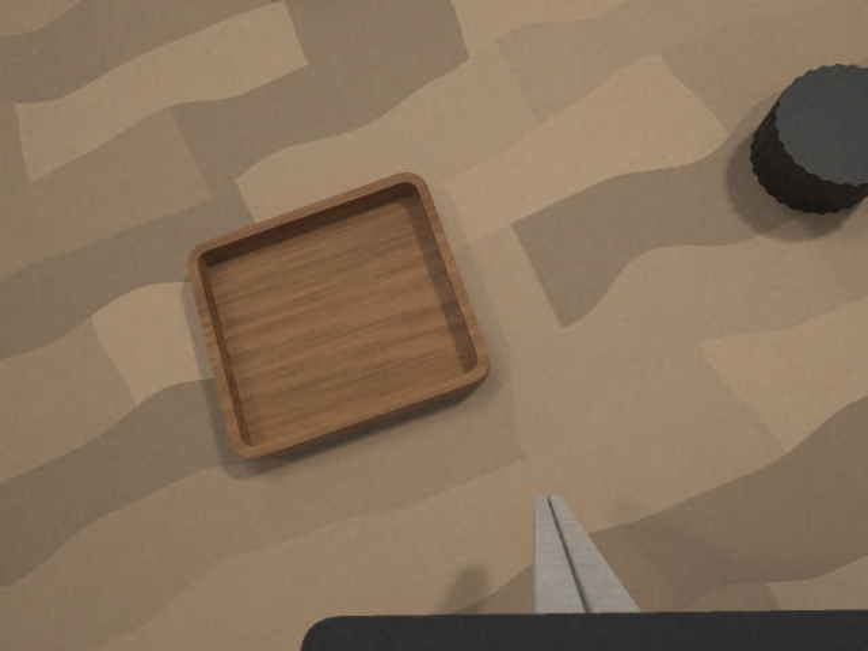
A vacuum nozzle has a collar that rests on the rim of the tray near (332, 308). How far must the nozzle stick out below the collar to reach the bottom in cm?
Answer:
0.8
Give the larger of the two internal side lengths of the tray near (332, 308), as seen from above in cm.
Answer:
7.3
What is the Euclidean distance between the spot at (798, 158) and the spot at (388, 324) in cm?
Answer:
12.8
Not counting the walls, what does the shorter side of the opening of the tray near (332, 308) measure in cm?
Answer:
6.4
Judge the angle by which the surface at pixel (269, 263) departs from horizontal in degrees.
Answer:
0
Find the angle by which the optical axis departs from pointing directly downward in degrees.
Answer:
15
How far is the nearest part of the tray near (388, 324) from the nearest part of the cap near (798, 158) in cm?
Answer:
9.9
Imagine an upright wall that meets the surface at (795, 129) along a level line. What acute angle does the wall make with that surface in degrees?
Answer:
90
